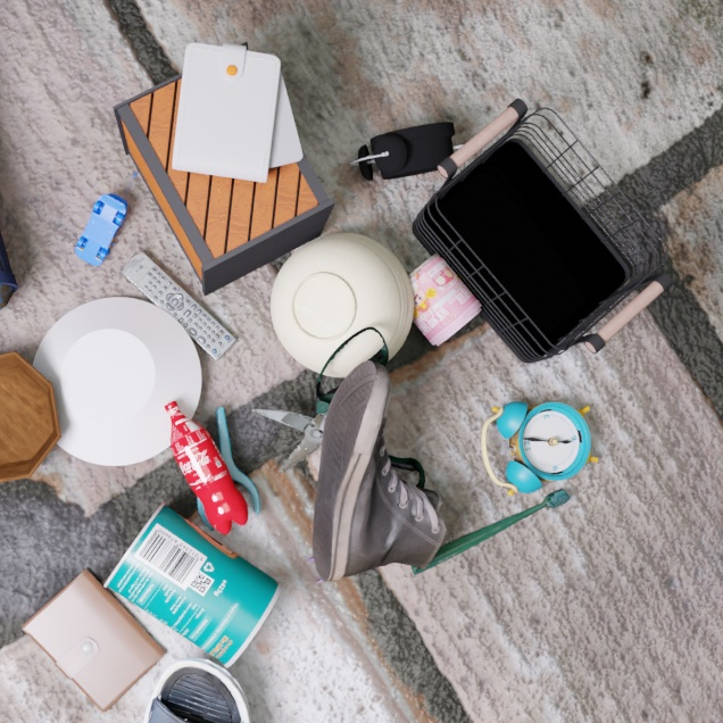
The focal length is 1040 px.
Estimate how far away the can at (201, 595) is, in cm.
103.0
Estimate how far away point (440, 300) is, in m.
1.062
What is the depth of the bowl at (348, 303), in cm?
104.9
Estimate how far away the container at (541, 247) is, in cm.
108.2
